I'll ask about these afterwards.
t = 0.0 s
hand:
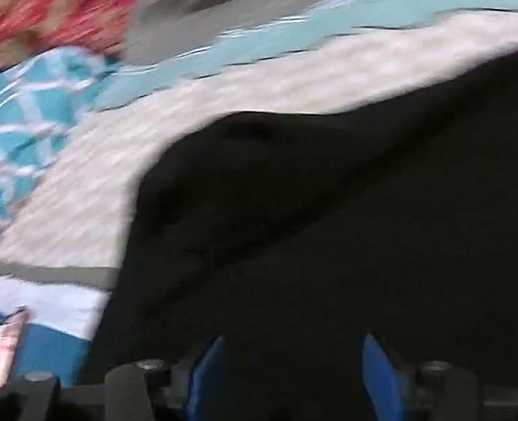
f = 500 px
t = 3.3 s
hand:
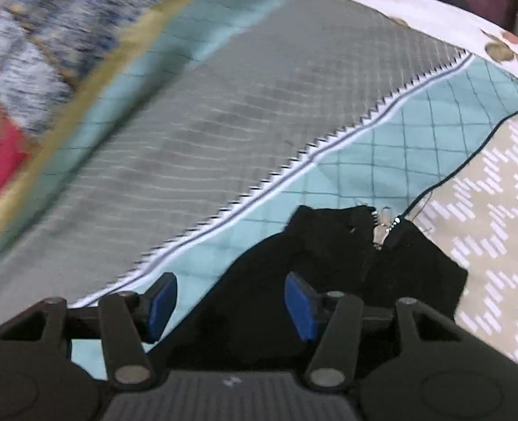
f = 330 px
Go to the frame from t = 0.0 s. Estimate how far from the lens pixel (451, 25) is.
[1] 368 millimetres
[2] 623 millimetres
[1] 368 millimetres

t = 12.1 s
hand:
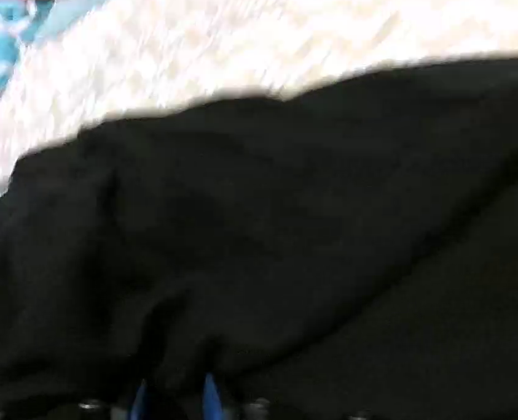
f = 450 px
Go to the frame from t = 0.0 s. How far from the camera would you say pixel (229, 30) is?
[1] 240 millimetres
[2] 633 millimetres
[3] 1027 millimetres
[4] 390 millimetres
[2] 633 millimetres

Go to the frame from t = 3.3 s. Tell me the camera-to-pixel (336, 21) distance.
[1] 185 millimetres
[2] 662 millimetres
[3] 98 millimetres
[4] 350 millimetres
[4] 350 millimetres

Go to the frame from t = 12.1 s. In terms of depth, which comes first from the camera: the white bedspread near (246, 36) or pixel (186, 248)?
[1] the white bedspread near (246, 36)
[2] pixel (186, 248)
[2] pixel (186, 248)

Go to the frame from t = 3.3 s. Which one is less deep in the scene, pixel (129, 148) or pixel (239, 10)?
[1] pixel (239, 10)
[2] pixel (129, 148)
[2] pixel (129, 148)

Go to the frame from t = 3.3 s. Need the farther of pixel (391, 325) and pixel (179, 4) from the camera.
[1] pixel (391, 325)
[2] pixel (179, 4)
[2] pixel (179, 4)

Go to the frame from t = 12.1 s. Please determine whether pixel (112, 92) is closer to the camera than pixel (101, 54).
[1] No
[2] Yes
[2] Yes

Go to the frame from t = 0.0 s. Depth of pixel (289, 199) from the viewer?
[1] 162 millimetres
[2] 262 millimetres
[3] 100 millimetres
[2] 262 millimetres

